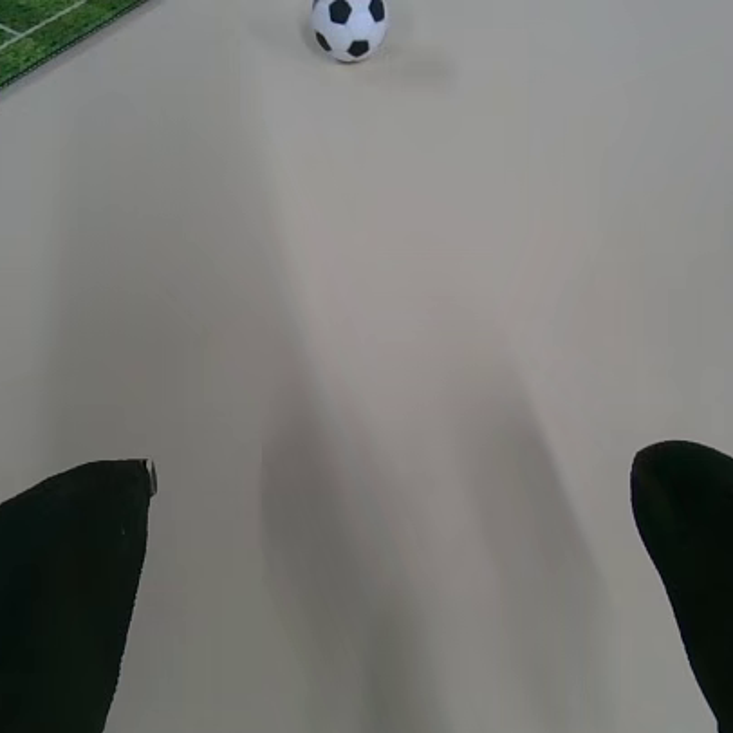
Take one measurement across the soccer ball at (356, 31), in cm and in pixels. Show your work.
True size ≈ 2.2 cm
Edge pixels: (313, 31), (385, 31)
Size in the image = 385 - 313 = 72 px
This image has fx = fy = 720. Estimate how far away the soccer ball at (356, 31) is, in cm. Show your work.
Depth = focal length * true size / size in the image = 720 * 2.2 / 72 = 22.0 cm
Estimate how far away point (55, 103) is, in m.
0.218
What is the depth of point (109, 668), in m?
0.082
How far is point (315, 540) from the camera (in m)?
0.140
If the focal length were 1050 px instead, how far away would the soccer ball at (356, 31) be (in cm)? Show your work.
Depth = focal length * true size / size in the image = 1050 * 2.2 / 72 = 32.1 cm
